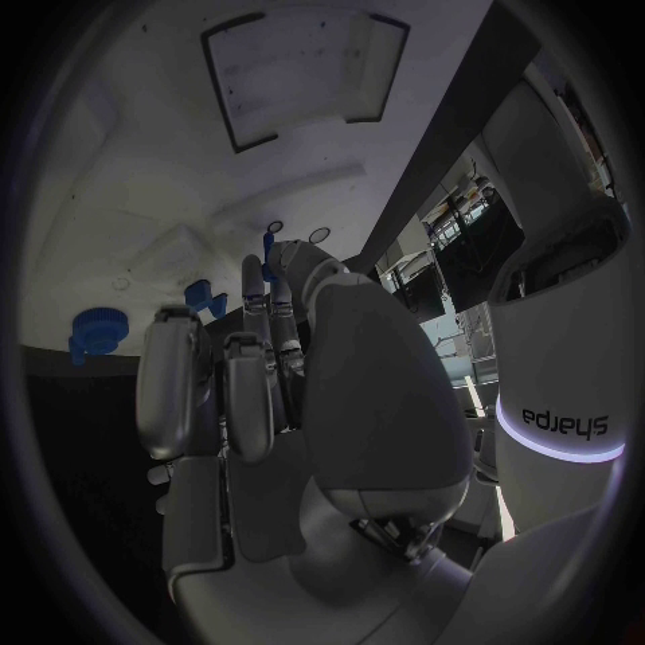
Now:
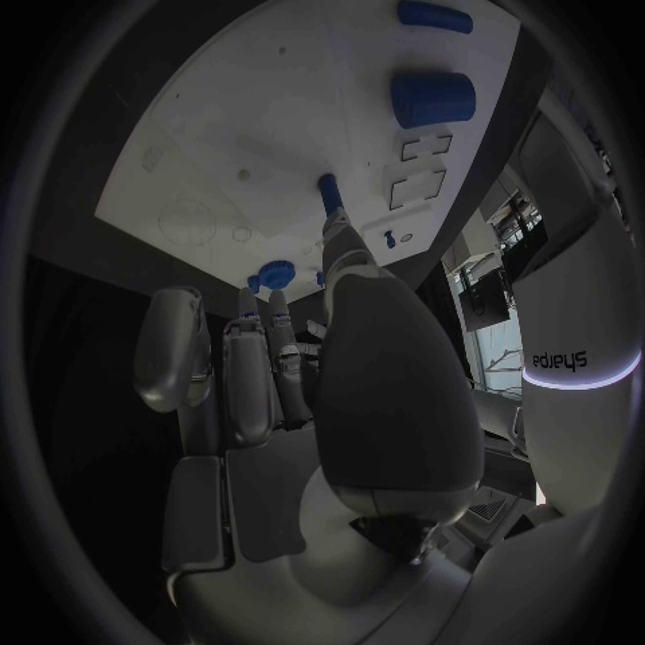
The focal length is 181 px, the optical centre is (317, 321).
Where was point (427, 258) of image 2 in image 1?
[361, 262]
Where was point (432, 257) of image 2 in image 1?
[365, 261]
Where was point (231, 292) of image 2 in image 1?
[69, 356]
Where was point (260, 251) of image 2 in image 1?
[50, 307]
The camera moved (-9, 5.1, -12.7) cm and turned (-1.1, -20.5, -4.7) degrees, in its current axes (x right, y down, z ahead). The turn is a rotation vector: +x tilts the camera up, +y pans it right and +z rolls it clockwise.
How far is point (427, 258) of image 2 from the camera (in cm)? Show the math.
Same point in image 1: (361, 262)
Lens distortion: too large to triangulate
Depth by eye ≈ 41.3 cm
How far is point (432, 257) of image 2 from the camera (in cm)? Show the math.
Same point in image 1: (365, 261)
Lens distortion: too large to triangulate
Depth by eye ≈ 41.3 cm
